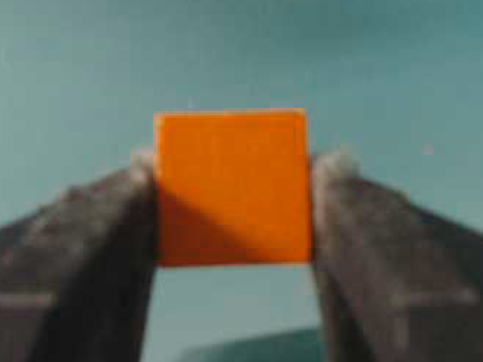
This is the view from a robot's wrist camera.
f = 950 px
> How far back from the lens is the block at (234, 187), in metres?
about 0.146 metres
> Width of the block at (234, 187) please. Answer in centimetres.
about 2.3 centimetres
